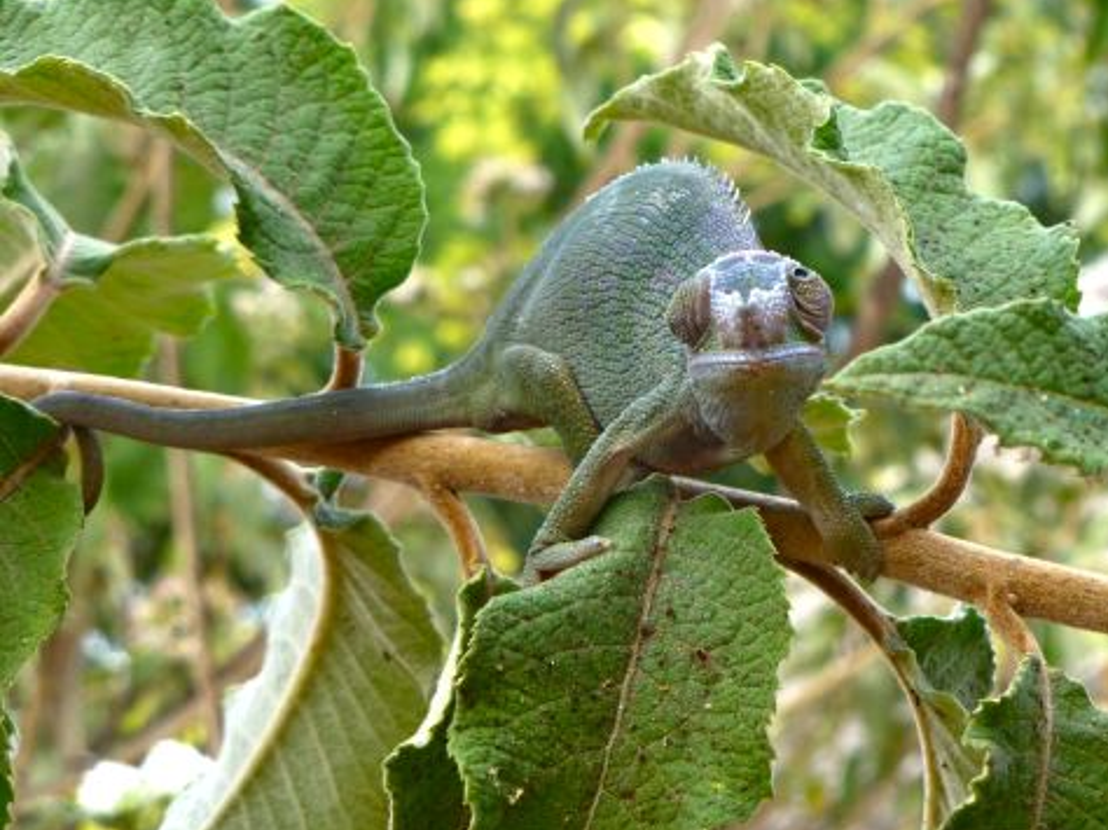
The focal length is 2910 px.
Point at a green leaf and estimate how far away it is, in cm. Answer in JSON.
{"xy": [866, 174], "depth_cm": 39.8}
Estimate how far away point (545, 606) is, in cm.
39.1
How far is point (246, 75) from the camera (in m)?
0.45
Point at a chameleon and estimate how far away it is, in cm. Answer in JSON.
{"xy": [597, 365], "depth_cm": 44.2}
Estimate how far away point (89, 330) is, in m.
0.50
